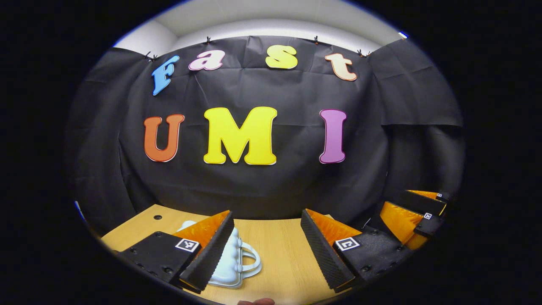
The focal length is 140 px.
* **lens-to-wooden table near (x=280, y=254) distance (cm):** 37.5
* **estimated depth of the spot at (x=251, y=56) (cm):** 54.3
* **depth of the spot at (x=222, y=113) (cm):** 56.8
